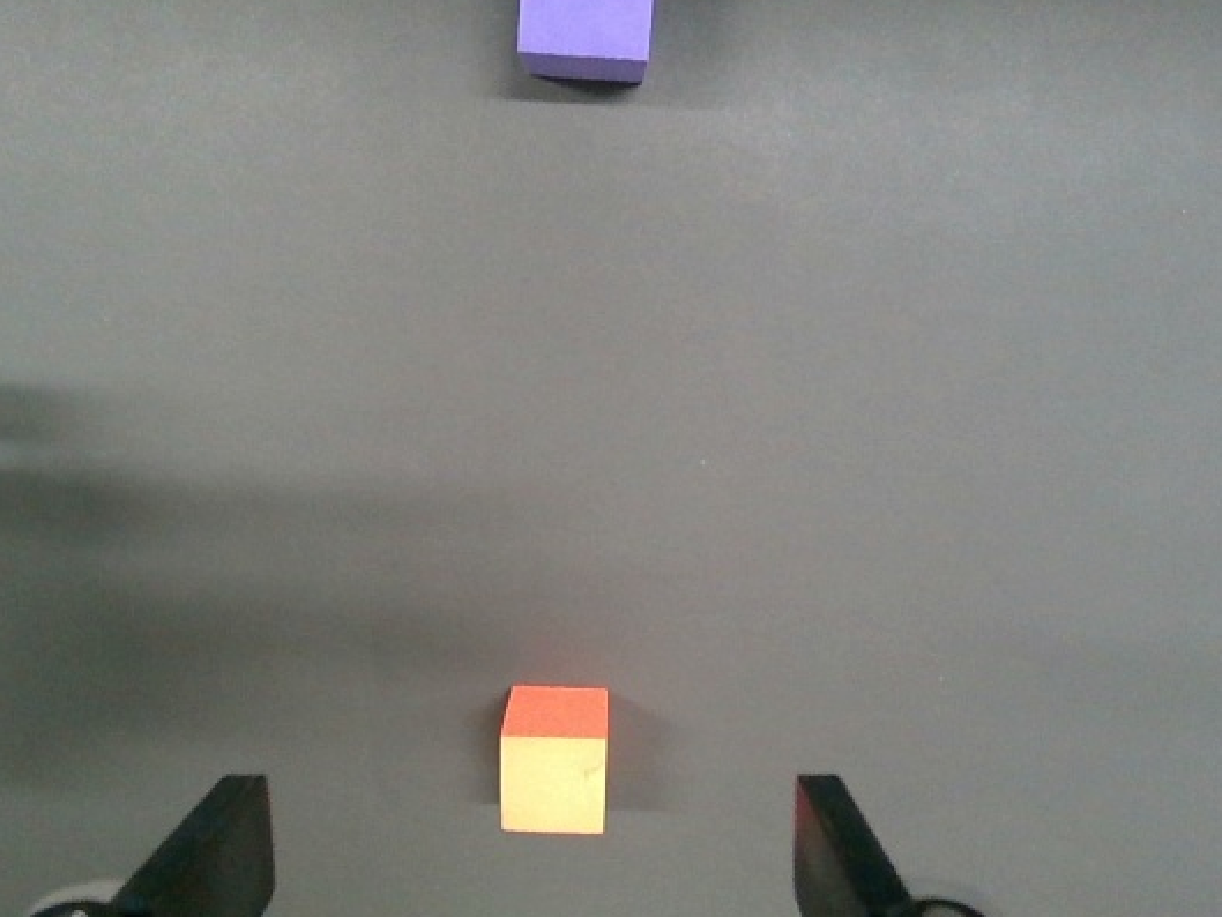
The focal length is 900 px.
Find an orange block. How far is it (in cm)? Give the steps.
Pixel: (555, 728)
Endpoints: (554, 687), (554, 832)
Span in the image = 832 - 687 = 145 px
True span ≈ 8.4 cm
Distance = focal length · true span / span in the image = 900 · 8.4 / 145 = 52.1 cm
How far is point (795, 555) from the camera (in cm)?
53.3
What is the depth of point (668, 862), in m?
0.59
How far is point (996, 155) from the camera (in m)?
0.47
